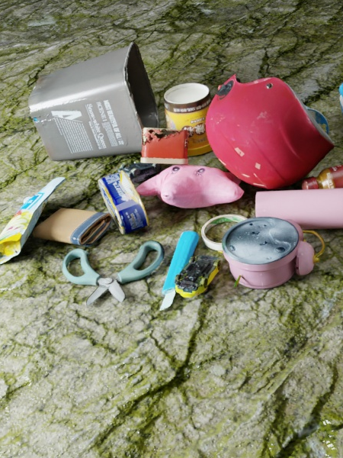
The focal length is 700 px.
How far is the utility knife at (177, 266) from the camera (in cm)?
109.3
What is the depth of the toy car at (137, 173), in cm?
134.6
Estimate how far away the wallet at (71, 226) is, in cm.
121.6
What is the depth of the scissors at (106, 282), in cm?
112.4
